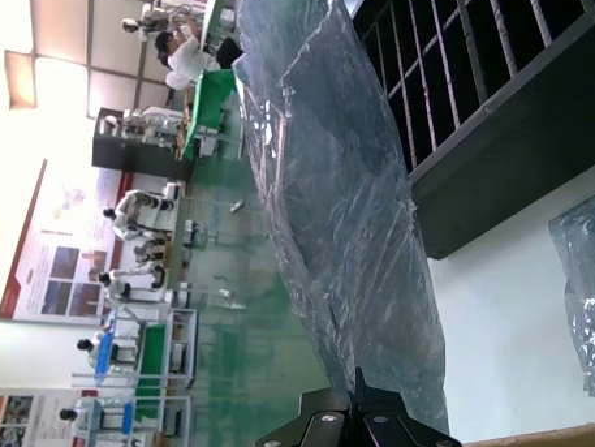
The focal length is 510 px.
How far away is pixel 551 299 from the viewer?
1.603 feet

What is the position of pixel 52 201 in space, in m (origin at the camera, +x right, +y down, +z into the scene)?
(-3.519, -0.328, 7.556)

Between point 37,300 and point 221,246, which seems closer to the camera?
point 221,246

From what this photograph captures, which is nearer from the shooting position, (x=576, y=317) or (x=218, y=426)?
(x=576, y=317)

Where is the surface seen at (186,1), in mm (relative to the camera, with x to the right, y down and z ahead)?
(-1251, -2508, 5729)

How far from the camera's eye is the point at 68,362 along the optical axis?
22.601ft

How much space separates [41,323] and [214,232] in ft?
8.964

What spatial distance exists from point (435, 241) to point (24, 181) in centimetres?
809.1

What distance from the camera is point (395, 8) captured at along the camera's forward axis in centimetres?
65.3

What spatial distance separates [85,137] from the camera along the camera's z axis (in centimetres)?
801.3

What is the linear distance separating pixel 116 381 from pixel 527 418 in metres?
6.524

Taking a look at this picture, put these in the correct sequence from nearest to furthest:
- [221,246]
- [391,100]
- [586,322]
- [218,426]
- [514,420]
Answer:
[586,322], [514,420], [391,100], [218,426], [221,246]

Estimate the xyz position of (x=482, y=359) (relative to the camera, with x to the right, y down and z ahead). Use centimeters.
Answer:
(20.9, 15.2, 57.1)

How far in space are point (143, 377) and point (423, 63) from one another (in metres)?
6.172

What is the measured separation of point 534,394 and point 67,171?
26.824ft

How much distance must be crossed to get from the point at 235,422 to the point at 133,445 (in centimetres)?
239.0

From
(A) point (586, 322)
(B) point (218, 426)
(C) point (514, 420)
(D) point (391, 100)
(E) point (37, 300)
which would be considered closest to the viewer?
(A) point (586, 322)

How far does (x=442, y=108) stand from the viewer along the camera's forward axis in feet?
1.781

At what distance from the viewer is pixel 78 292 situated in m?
7.219

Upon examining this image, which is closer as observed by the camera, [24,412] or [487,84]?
[487,84]

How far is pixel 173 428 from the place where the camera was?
20.038ft

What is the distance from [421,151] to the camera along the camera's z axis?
1.819 ft

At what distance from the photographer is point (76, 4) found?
6.811 m
